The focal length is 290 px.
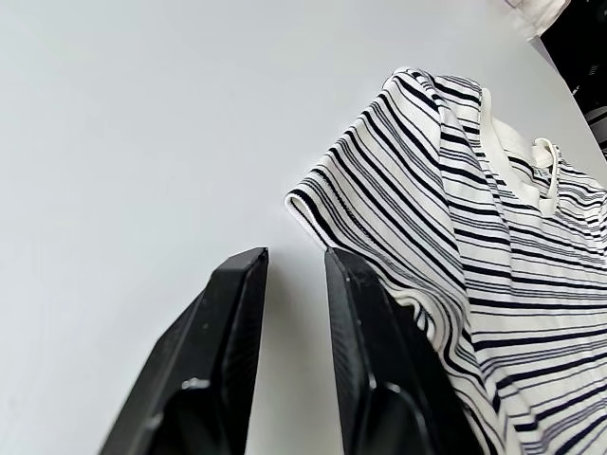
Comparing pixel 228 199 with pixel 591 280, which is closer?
pixel 228 199

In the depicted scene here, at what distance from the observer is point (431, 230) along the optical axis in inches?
5.44

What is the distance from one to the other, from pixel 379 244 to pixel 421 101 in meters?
0.098

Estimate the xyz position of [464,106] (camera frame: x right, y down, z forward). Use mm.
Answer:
(110, -95, 198)

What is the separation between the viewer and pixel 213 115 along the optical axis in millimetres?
113

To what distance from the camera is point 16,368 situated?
6.7cm

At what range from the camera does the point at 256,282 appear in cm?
7.9

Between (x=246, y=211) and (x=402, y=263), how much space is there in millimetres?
72

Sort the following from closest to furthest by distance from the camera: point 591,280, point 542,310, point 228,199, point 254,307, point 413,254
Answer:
point 254,307, point 228,199, point 413,254, point 542,310, point 591,280

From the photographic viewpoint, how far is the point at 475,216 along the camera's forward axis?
0.163 meters

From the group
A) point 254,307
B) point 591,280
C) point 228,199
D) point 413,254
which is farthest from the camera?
point 591,280

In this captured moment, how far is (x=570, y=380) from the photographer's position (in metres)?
0.157

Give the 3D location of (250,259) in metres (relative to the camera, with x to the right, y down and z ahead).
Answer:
(-0.016, 0.004, 0.083)

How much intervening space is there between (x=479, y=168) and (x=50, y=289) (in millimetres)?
210

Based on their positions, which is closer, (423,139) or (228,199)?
(228,199)

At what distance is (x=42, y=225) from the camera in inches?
3.11

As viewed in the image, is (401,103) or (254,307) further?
(401,103)

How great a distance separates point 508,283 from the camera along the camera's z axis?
161mm

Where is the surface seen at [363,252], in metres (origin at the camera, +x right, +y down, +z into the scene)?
(0.024, 0.004, 0.120)

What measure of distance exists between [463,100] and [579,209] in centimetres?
18.3

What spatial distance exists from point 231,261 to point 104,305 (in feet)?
0.116

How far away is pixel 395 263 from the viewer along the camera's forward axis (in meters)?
0.125

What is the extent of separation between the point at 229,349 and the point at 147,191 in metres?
0.063
